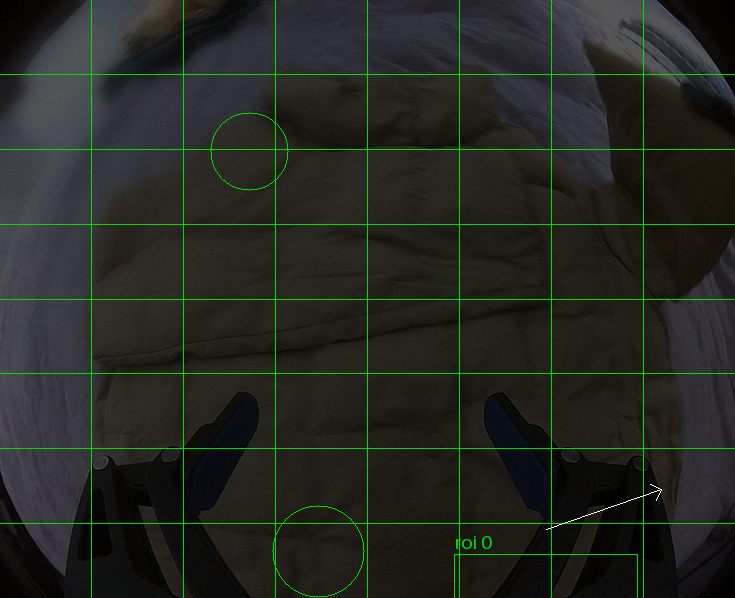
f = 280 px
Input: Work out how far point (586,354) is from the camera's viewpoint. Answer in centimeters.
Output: Around 17.5 cm
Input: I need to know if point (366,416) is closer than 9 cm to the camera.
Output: No
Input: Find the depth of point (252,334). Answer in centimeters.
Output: Around 17.4 cm
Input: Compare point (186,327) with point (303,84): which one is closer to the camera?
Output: Point (186,327)
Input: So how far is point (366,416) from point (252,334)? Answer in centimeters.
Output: Around 8.9 cm
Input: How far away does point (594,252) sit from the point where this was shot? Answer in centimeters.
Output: Around 20.3 cm
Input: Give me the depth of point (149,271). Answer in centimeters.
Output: Around 17.6 cm
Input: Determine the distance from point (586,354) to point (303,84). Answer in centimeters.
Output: Around 34.0 cm
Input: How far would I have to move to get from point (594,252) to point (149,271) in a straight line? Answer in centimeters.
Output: Around 38.8 cm
